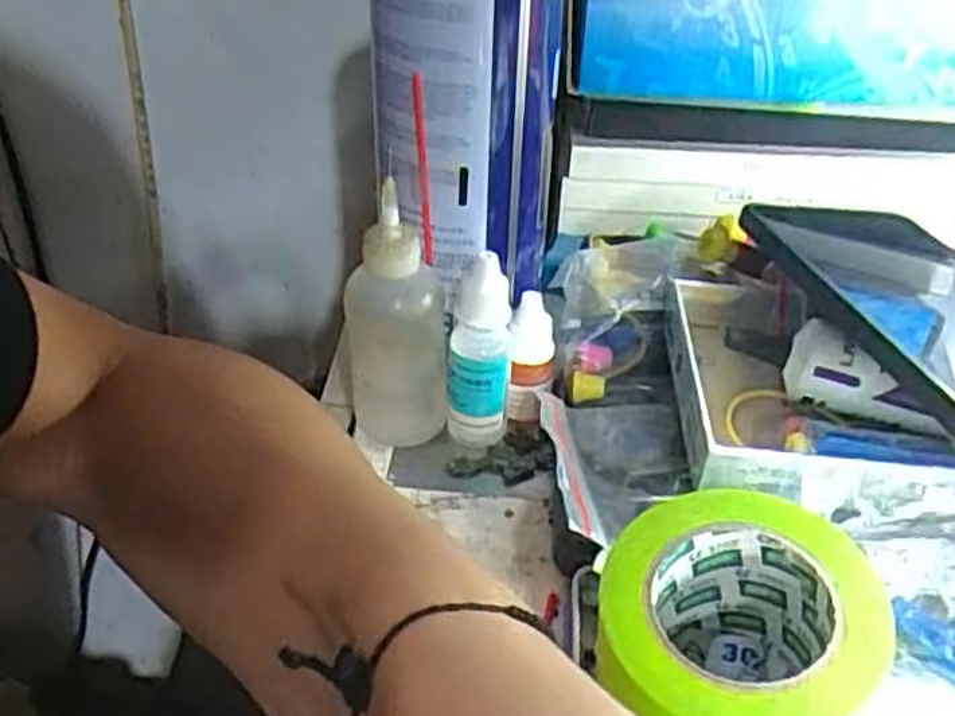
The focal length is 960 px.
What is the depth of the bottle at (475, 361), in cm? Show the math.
Edge pixels: (482, 250), (481, 447)
Real size ≈ 7.2 cm
Size in the image = √((482 - 481)² + (447 - 250)²) = 197 px
Distance = focal length · real size / size in the image = 960 · 7.2 / 197 = 35.1 cm
